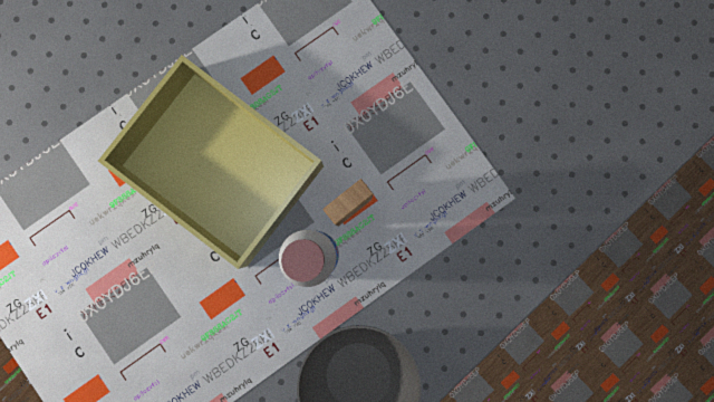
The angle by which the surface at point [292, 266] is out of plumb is 90 deg.
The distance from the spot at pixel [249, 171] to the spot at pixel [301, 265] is 6.2 inches.
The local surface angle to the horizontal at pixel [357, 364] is 0 deg.
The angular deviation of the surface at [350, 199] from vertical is 90 deg.
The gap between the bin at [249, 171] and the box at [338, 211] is 1.2 inches.
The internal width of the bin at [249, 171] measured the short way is 4.3 inches.
